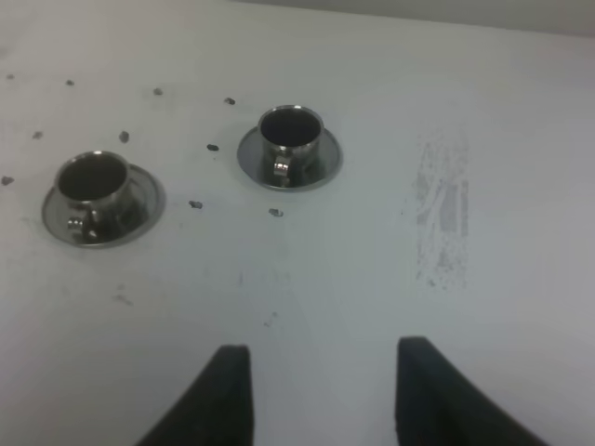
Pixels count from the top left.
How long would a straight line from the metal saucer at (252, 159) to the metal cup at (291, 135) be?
about 4.4 cm
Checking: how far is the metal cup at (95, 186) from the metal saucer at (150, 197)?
about 4.5 cm
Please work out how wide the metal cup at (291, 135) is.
about 5.7 cm
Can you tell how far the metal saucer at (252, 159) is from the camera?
about 51.1 cm
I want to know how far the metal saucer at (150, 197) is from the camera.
about 48.4 cm
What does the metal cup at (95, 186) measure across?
about 4.9 cm
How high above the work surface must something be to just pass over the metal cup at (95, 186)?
about 4.1 cm
